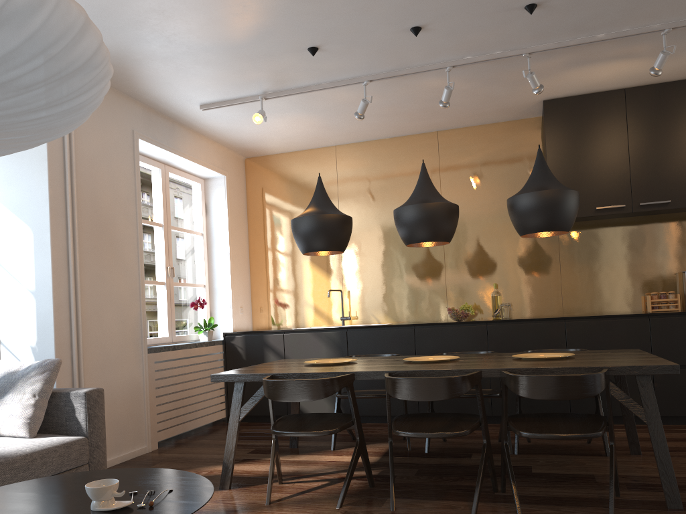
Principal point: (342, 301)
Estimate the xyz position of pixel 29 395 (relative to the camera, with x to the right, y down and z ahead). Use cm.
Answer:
(-169, 51, 319)

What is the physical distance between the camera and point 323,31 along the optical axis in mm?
3741

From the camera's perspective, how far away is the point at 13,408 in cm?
315

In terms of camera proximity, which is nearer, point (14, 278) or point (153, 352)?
point (14, 278)

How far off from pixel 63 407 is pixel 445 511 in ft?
6.99

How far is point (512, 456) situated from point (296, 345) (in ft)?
7.73

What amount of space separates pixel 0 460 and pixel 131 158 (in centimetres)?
268

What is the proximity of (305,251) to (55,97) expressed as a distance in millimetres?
2553

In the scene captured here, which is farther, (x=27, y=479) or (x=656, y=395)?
(x=656, y=395)

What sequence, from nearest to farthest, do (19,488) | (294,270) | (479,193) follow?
(19,488) < (479,193) < (294,270)

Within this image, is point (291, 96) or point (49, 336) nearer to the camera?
point (49, 336)

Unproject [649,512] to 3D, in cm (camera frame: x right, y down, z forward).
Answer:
(143, 98, 275)

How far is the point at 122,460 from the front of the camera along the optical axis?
4.34 m

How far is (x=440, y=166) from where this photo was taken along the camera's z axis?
5.90 m

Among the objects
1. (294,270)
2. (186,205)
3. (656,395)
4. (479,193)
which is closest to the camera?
(656,395)

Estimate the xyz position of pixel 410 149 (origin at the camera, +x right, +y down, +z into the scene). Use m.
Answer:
(0.68, -1.54, 6.00)

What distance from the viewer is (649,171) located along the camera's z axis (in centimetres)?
491

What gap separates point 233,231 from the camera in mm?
6207

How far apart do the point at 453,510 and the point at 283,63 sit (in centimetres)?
314

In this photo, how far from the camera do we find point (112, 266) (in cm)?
437

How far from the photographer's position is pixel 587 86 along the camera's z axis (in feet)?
16.1

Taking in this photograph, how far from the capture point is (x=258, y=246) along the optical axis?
6493mm

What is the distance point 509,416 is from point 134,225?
317cm
